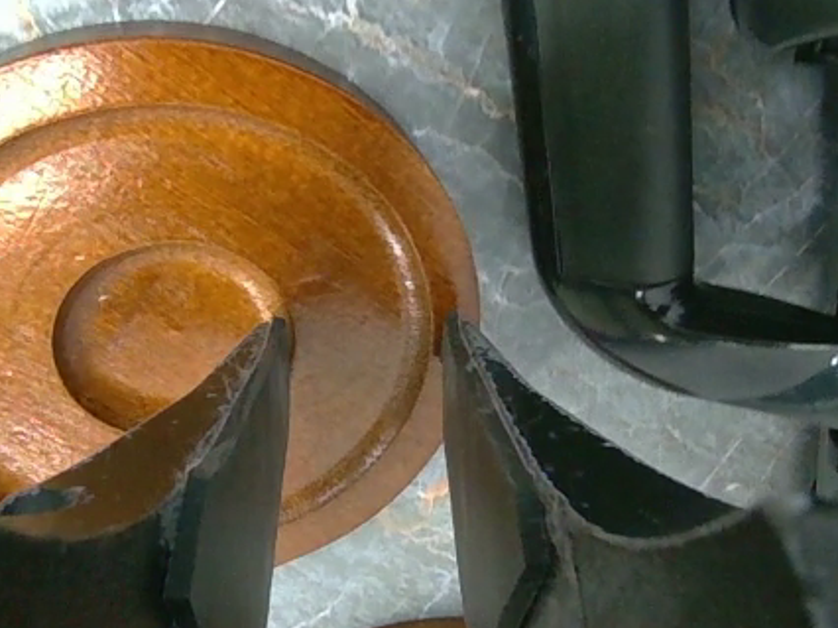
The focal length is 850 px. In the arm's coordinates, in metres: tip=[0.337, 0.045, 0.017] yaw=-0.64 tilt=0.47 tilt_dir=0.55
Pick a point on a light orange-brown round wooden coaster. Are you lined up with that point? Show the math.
Light orange-brown round wooden coaster: pixel (154, 189)
Going straight down, the gripper lands at: (359, 324)
Gap right in the picture: about -0.034 m
Gap up in the picture: about 0.029 m
Picture right, in the arm's axes = (cos(yaw), sin(yaw)) = (cos(-0.64), sin(-0.64)) = (0.802, -0.597)
Picture up, in the arm's axes = (-sin(yaw), cos(yaw)) = (0.597, 0.802)
Move = gap right * picture right + gap up * picture up = -0.034 * (0.802, -0.597) + 0.029 * (0.597, 0.802) = (-0.010, 0.044) m
Goal = tip + move = (0.337, 0.045) + (-0.010, 0.044) = (0.327, 0.089) m
Length of the move = sqrt((-0.010)^2 + 0.044^2) = 0.045 m
Lined up (within 0.02 m)? 0.045 >= 0.02, so no
